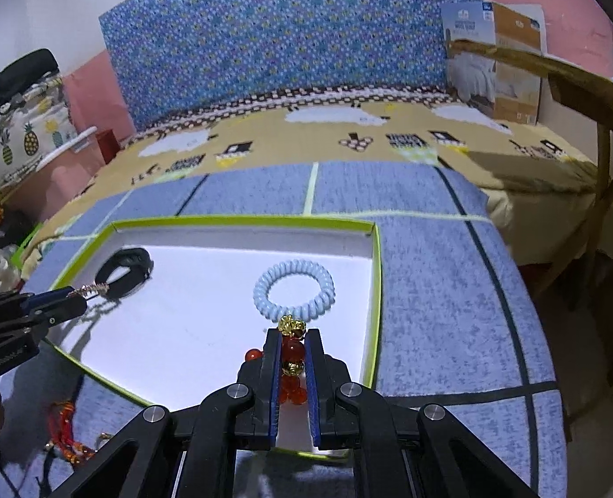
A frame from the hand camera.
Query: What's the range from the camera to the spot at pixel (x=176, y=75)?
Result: 1056mm.
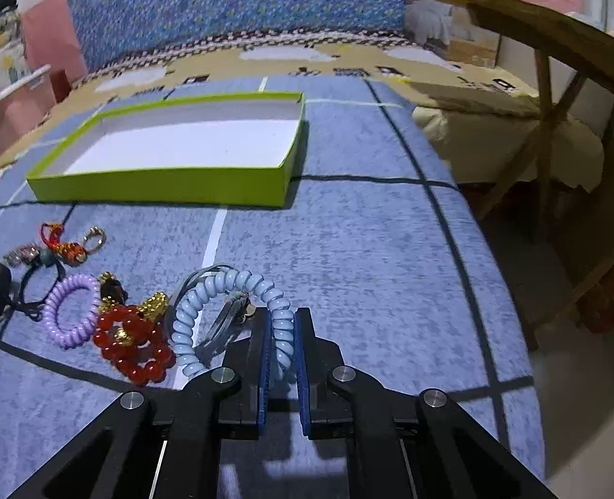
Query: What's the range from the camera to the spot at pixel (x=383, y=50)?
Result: 928mm.
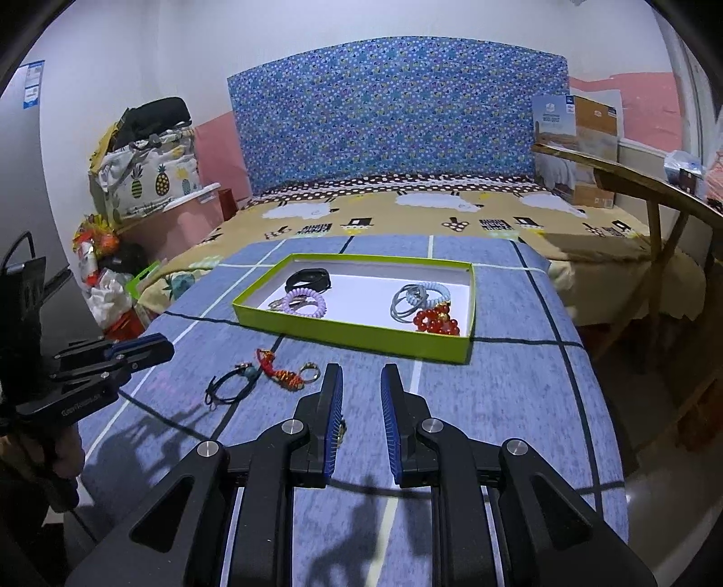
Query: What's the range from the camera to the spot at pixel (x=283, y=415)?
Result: 222mm.
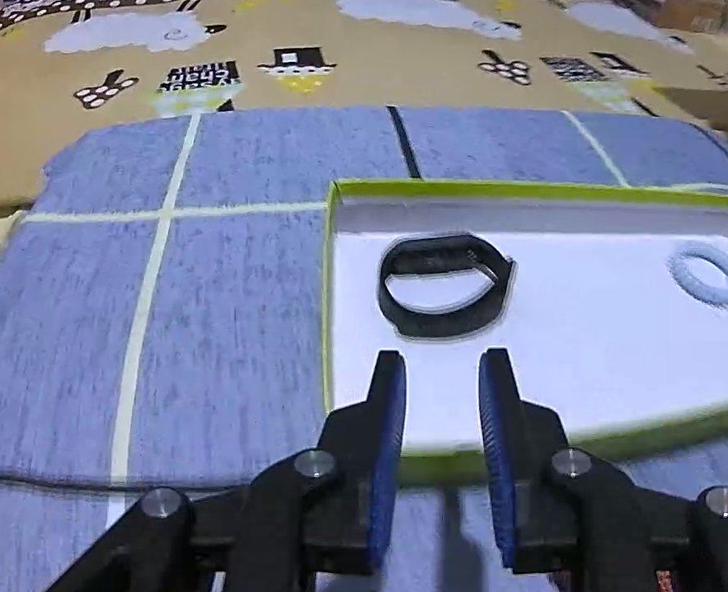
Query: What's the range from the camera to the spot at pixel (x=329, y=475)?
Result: 80mm.
